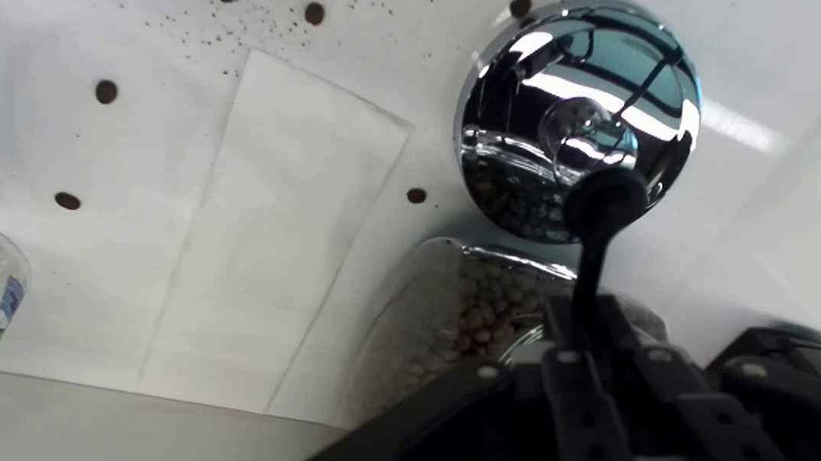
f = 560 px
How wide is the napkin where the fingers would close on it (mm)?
approximately 80 mm

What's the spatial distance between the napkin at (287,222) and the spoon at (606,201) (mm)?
approximately 221 mm

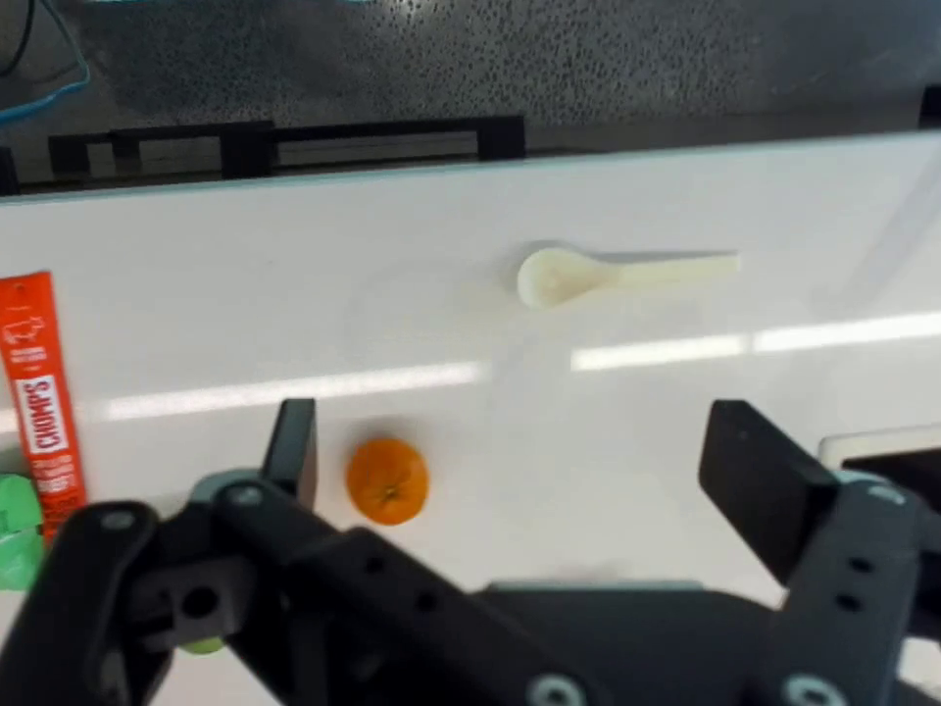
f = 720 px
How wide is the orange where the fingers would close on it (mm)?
approximately 53 mm

